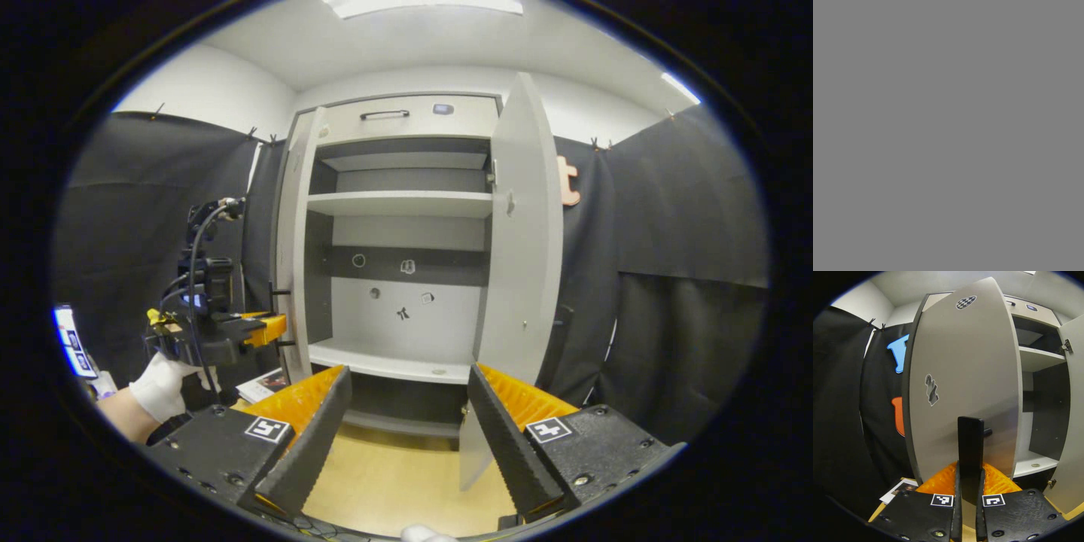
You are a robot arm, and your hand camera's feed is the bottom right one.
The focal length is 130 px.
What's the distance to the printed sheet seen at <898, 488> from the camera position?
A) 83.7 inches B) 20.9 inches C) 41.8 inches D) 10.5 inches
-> B
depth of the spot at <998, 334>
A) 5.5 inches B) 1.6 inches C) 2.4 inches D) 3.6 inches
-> A
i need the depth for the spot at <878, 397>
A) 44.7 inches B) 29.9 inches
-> B
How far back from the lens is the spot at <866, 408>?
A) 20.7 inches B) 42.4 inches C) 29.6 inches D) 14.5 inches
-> C
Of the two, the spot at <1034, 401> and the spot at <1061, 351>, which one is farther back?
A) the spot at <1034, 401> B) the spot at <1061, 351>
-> A
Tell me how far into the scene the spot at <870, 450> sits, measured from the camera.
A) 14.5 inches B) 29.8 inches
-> B
